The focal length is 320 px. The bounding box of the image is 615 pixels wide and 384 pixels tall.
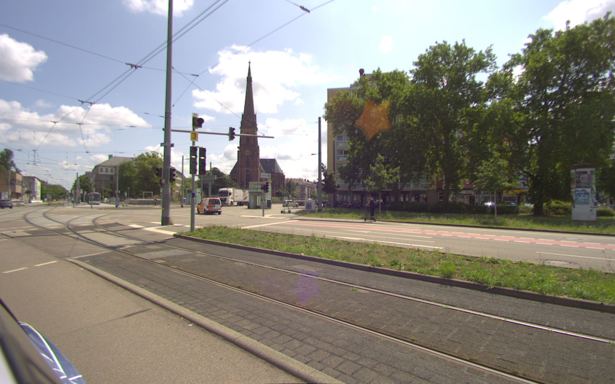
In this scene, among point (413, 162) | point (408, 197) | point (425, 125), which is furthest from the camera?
point (408, 197)

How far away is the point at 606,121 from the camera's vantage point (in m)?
25.7

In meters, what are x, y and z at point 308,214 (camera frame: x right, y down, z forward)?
(0.66, 2.45, 34.56)

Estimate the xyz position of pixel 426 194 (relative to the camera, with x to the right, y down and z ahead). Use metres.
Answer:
(22.88, 0.65, 58.98)

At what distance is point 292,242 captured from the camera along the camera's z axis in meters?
10.5

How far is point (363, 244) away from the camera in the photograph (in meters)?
11.1

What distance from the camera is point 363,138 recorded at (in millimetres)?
41589

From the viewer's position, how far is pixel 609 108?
24603mm

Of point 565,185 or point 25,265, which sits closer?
point 25,265

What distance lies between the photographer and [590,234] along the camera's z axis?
16.0 m

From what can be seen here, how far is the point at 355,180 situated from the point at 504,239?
3834 centimetres

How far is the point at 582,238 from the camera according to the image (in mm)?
14093

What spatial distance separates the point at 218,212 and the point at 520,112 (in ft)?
103

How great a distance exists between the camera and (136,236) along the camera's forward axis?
13914 millimetres

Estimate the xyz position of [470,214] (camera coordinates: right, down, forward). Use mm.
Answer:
(19436, 2621, 37152)

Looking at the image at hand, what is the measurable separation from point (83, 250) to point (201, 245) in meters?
3.42

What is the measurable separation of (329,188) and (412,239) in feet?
86.3

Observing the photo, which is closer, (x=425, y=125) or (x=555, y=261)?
(x=555, y=261)

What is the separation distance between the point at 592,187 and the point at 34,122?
3487cm

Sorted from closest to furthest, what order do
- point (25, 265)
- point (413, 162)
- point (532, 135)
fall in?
point (25, 265) < point (532, 135) < point (413, 162)

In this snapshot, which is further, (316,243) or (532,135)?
(532,135)

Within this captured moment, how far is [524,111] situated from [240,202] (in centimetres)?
5525

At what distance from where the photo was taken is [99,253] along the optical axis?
9.07 meters
